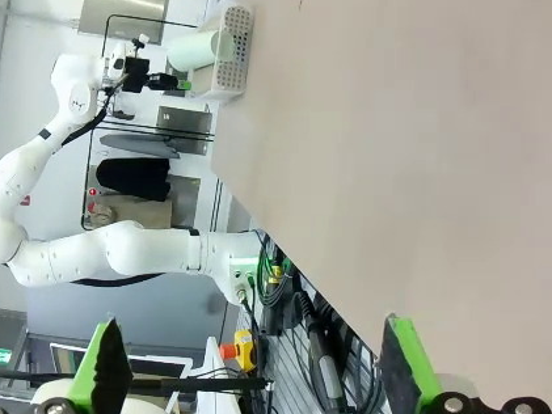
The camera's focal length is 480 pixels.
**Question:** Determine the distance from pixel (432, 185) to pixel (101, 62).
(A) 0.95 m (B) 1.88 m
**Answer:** A

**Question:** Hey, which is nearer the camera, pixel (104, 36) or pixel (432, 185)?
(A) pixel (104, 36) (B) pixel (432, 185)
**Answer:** B

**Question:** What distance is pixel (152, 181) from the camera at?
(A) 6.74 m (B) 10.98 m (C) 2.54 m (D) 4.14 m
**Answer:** D

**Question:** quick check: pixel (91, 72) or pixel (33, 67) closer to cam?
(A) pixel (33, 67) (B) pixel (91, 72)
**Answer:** B

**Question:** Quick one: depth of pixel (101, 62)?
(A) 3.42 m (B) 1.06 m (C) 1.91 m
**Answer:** B

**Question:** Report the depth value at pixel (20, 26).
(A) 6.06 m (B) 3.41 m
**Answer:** B

